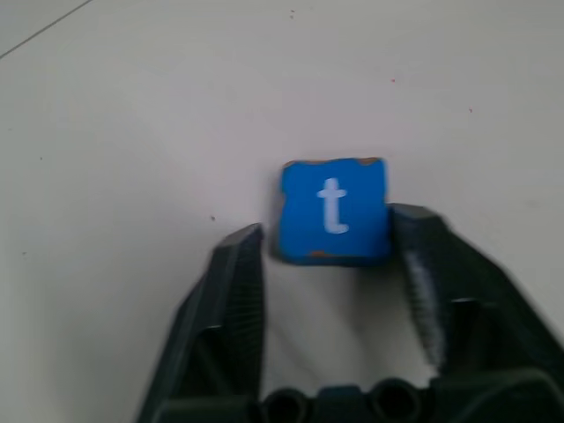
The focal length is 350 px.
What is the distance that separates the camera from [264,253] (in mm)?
111

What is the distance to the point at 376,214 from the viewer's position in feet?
0.32

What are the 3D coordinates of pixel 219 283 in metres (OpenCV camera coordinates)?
(-0.012, 0.015, 0.074)

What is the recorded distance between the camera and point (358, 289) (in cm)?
10.2

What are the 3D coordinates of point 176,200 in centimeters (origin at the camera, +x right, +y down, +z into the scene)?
(-3.6, -0.4, 12.3)

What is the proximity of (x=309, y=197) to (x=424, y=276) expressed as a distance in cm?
4.0

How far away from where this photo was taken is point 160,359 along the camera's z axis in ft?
0.21

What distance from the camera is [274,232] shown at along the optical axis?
0.372ft

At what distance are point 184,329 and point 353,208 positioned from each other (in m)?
0.06

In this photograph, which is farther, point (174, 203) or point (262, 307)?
point (174, 203)

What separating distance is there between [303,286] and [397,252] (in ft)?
0.10

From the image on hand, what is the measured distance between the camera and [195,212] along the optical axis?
12.0cm

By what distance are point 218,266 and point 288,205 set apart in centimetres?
3.2

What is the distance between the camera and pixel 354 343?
0.10 metres

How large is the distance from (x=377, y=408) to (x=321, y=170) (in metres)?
0.06

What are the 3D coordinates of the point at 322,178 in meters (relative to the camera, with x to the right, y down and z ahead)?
(0.013, -0.010, 0.103)

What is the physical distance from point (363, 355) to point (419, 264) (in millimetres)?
33

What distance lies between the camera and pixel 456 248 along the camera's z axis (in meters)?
0.07

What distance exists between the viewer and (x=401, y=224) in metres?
0.09
